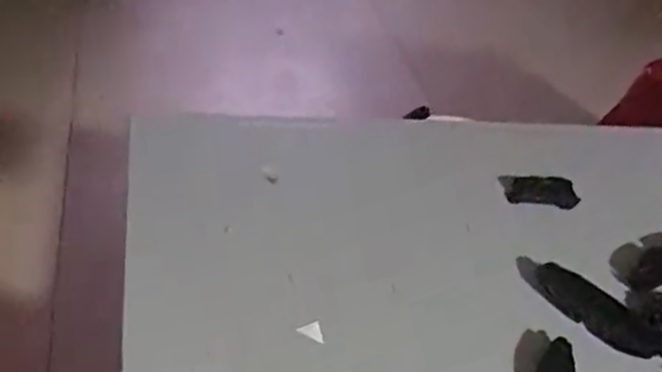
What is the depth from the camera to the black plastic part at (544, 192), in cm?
47.6
